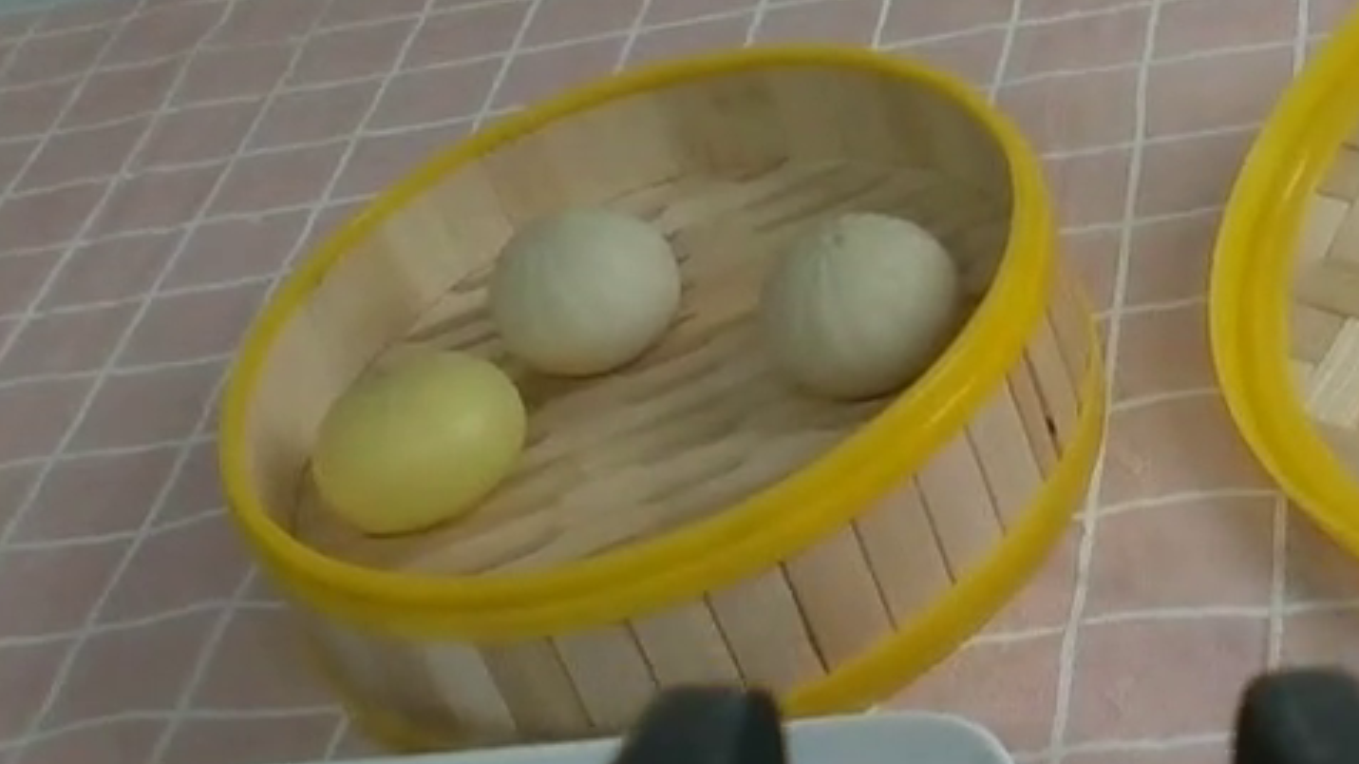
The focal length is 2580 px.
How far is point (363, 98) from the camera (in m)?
0.953
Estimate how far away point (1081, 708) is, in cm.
59.2
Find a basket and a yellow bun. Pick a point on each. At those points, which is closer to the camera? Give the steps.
Basket: at (767, 537), depth ≈ 58.6 cm
Yellow bun: at (414, 451), depth ≈ 66.3 cm
Comparison: 58.6 < 66.3
Closer to the camera: basket
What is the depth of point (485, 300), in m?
0.757
